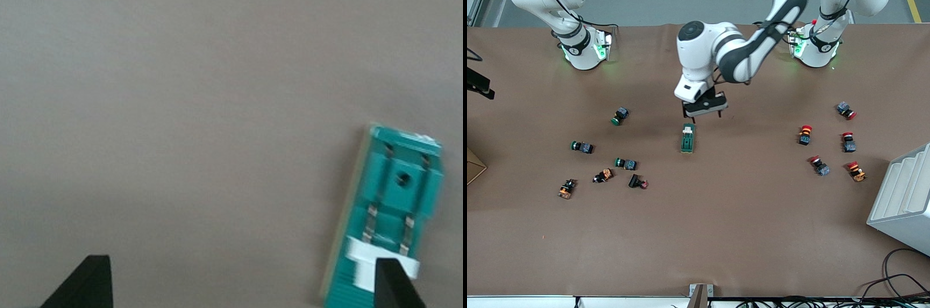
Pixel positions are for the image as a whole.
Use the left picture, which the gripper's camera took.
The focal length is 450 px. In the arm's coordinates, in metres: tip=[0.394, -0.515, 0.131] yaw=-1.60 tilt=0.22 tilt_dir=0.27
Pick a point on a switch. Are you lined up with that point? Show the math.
Switch: pixel (386, 225)
Where the gripper would land: (270, 229)
Gap right in the picture ≈ 0.071 m
Gap up in the picture ≈ 0.006 m
Picture right, in the arm's axes = (cos(yaw), sin(yaw)) = (cos(-1.60), sin(-1.60)) = (-0.029, -1.000)
Picture up, in the arm's axes = (-sin(yaw), cos(yaw)) = (1.000, -0.029)
Move = gap right * picture right + gap up * picture up = 0.071 * (-0.029, -1.000) + 0.006 * (1.000, -0.029) = (0.004, -0.071) m
New position = tip + move = (0.394, -0.515) + (0.004, -0.071) = (0.398, -0.586) m
Distance to move = sqrt(0.004^2 + (-0.071)^2) = 0.071 m
Lined up (within 0.02 m)? 0.071 >= 0.02, so no
